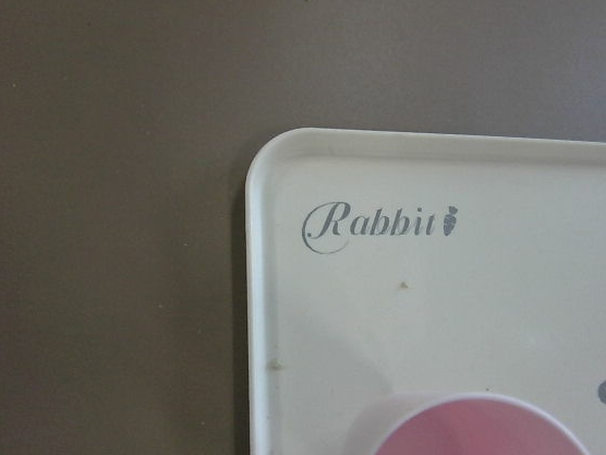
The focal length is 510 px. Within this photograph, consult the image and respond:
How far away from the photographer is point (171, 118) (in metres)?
0.258

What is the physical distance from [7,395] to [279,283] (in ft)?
0.415

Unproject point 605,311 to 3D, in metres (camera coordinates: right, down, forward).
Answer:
(0.171, 0.048, 0.283)

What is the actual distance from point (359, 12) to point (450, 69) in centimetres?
6.3

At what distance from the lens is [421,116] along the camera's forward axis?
289mm

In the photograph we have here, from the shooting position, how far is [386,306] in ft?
0.843

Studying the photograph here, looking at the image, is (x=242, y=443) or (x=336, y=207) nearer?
(x=242, y=443)

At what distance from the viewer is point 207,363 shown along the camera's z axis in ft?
0.766

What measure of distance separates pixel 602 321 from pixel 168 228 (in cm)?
24.1

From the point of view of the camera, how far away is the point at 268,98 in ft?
0.893

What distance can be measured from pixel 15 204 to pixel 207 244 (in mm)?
88

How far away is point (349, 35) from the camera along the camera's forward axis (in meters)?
0.292

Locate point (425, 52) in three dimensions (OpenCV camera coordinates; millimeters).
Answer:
(72, -103, 301)

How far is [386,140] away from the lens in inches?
10.79

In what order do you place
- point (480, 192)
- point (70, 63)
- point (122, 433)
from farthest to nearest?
1. point (480, 192)
2. point (70, 63)
3. point (122, 433)

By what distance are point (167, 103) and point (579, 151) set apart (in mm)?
238

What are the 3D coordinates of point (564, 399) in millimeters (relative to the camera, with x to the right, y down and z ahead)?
(139, 92, 265)

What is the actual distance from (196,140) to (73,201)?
0.065 meters

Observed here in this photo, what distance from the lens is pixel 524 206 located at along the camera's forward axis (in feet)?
0.945

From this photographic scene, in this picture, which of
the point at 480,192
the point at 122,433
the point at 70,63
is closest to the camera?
the point at 122,433

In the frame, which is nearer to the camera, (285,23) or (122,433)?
(122,433)

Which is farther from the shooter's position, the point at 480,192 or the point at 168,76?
the point at 480,192

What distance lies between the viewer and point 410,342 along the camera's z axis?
0.255m
